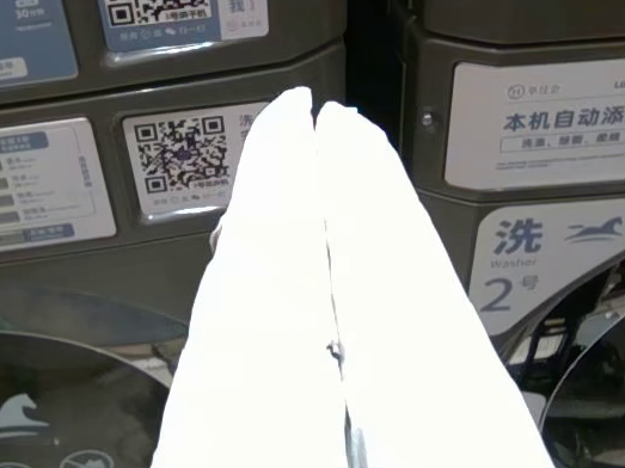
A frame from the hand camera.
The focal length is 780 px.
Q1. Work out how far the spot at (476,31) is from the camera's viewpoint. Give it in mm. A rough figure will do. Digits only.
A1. 507

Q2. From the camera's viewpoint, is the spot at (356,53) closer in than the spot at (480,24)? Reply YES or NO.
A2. NO

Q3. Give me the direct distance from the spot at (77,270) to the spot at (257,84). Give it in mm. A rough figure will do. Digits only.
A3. 203

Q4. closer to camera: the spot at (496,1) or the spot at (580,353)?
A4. spot at (496,1)

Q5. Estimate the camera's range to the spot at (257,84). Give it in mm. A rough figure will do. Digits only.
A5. 507

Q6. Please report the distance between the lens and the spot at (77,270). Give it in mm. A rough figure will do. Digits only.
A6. 581

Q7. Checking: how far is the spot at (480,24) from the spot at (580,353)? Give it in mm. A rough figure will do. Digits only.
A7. 372

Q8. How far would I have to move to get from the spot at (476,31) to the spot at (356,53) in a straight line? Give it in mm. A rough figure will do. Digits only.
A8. 109

